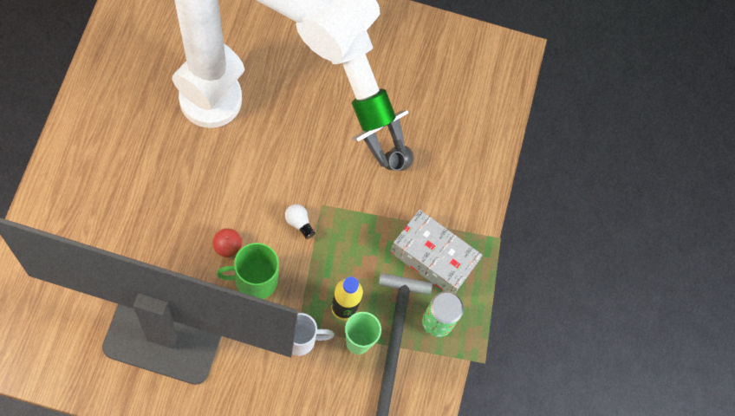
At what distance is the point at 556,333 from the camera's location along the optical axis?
3165 mm

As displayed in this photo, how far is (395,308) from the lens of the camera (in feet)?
7.307

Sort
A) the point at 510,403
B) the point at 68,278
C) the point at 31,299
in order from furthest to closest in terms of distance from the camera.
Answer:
the point at 510,403 → the point at 31,299 → the point at 68,278

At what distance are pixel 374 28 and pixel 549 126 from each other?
3.589 feet

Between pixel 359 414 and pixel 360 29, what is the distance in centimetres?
77.6

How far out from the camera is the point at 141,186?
2.285 m

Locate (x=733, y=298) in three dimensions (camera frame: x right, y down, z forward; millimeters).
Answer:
(1109, 274, 3258)

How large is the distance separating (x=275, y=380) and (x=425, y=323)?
32.6 cm

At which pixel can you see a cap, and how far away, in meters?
[394, 160], 2.012 meters

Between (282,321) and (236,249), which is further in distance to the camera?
(236,249)

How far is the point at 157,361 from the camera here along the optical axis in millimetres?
2149

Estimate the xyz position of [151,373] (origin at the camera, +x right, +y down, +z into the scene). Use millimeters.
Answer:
(-432, 330, 2151)

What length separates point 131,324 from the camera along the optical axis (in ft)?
7.121

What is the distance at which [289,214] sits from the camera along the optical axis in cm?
225.2

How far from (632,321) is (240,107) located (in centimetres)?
146.7

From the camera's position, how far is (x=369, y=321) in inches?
84.64

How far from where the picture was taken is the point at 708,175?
3.394m

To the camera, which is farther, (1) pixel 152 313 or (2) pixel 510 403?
(2) pixel 510 403

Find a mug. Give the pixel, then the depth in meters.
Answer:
(308, 334), 2.204 meters
